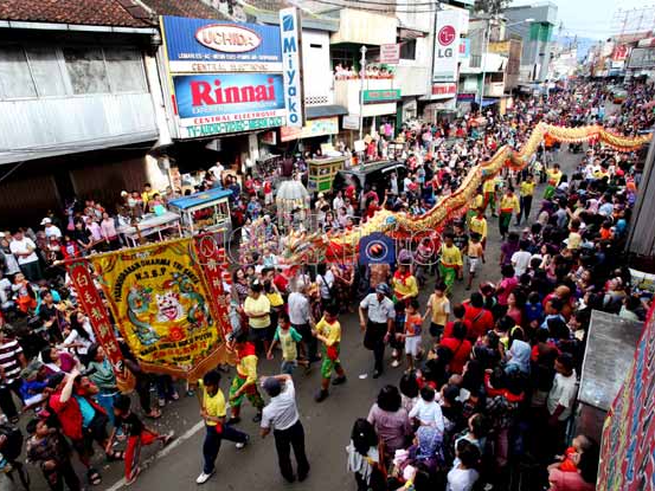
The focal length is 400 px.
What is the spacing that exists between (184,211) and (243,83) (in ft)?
25.4

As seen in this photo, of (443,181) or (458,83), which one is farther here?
(458,83)

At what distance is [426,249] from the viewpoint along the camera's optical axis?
9897 mm

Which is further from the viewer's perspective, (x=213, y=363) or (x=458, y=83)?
(x=458, y=83)

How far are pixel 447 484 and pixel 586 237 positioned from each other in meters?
7.11

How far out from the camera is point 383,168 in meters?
15.2

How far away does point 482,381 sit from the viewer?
15.3 feet

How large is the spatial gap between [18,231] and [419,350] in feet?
36.7

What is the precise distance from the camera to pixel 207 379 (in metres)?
4.71

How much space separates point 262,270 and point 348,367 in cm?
256

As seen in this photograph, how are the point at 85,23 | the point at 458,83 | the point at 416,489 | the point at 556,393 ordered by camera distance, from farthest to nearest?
1. the point at 458,83
2. the point at 85,23
3. the point at 556,393
4. the point at 416,489

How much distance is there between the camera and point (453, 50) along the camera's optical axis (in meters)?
27.4

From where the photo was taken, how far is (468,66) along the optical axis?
35410 millimetres

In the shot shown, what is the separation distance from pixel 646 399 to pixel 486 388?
9.38 ft

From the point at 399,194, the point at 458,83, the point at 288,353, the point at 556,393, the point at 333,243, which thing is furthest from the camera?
the point at 458,83

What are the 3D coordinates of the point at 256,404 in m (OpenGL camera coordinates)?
(-1.03, -2.29, -5.72)

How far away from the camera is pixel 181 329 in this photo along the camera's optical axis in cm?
478

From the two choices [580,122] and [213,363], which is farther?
[580,122]

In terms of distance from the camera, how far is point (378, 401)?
425cm

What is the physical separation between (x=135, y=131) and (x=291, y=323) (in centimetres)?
1078

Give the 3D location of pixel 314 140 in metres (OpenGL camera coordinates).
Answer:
(-0.75, 5.87, -22.21)

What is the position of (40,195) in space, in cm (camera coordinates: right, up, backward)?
(-910, 158, -1229)

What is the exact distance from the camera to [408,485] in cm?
364
